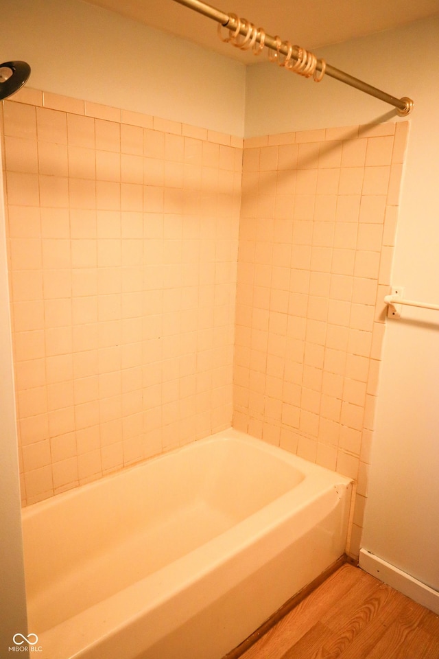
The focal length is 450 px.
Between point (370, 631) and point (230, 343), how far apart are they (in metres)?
1.46

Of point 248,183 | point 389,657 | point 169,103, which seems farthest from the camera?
point 248,183

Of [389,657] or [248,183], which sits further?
[248,183]

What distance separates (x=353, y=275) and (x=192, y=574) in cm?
136

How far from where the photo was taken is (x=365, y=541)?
214cm

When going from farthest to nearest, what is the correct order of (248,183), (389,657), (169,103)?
(248,183) > (169,103) > (389,657)

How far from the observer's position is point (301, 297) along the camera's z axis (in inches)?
87.9

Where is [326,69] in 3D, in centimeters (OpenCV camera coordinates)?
(32, -78, 136)

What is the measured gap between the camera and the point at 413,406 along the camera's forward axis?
6.25 ft

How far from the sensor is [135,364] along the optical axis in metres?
2.13

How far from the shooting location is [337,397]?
7.05 ft

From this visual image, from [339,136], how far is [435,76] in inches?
16.6

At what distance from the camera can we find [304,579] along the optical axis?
1.98 metres

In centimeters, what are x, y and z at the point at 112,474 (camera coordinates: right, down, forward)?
(-50, 68, 211)

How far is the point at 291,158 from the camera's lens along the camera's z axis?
217 cm

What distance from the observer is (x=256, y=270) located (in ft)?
7.93

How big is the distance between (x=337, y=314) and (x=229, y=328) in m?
0.67

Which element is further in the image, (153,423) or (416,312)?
(153,423)

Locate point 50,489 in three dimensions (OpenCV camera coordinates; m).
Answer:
(-0.72, 0.68, 1.92)

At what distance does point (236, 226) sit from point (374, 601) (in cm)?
189

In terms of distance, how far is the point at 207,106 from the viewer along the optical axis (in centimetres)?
217

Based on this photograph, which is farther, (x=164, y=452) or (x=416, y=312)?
(x=164, y=452)

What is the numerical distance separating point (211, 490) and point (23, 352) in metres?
1.25
